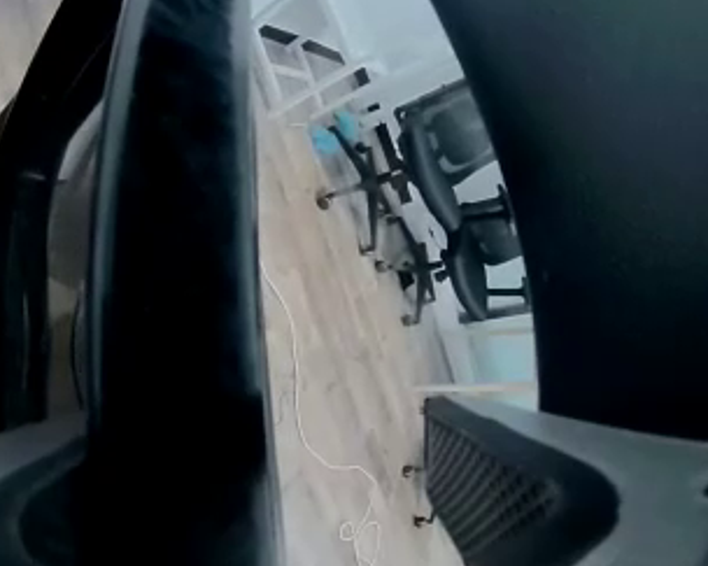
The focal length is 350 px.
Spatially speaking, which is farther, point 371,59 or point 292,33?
point 292,33

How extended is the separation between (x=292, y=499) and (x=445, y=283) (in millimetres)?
2034

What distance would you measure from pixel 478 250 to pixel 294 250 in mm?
1271

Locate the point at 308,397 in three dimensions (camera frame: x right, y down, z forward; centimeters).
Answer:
(-16.0, 42.4, 126.6)

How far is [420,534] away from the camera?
1981 mm

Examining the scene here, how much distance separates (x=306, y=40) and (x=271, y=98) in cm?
52.6

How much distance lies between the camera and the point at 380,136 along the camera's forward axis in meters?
2.185

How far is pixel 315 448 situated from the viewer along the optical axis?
1.260 metres

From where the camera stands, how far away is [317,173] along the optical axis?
5.030 ft

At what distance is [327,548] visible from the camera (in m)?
1.233

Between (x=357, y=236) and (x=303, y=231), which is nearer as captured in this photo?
(x=303, y=231)

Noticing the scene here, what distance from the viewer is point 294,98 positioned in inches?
47.42

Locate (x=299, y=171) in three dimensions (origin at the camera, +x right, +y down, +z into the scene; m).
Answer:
(-0.226, -0.472, 1.405)

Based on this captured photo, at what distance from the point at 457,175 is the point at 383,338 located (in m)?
0.952

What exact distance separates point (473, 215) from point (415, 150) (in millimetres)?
562

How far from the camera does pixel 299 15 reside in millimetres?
1228

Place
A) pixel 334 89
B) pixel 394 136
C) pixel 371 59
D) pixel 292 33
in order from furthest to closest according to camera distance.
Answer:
pixel 394 136 → pixel 334 89 → pixel 292 33 → pixel 371 59

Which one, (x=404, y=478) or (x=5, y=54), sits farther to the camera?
(x=404, y=478)

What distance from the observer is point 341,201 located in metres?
1.670

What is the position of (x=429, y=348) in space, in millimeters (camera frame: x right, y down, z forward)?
(519, 448, 2407)

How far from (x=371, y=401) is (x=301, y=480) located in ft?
1.871

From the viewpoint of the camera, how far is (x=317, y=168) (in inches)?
60.58

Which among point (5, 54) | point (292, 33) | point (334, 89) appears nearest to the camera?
point (5, 54)
